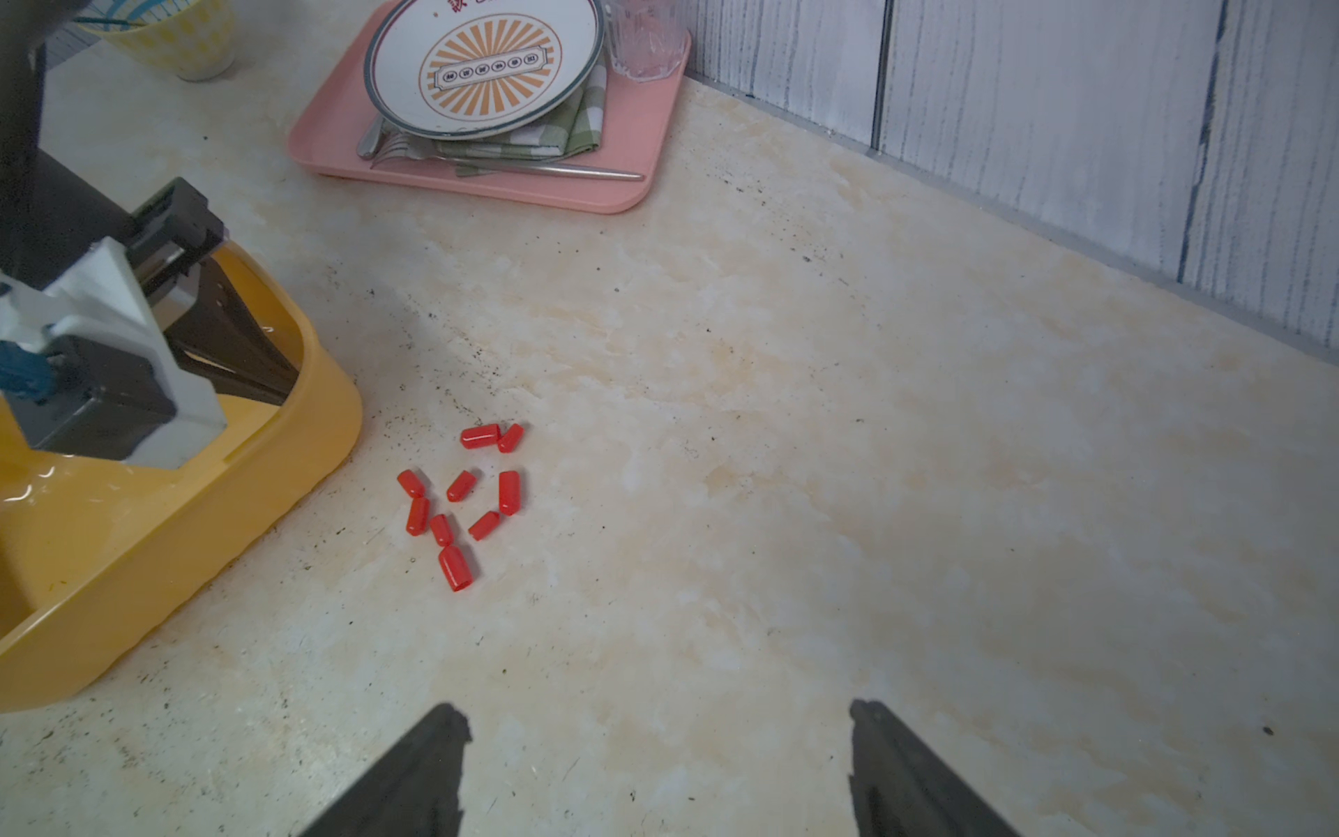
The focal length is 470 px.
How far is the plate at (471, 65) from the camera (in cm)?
38.9
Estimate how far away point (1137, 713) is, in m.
0.23
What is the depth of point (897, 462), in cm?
28.0
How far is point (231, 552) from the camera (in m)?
0.25
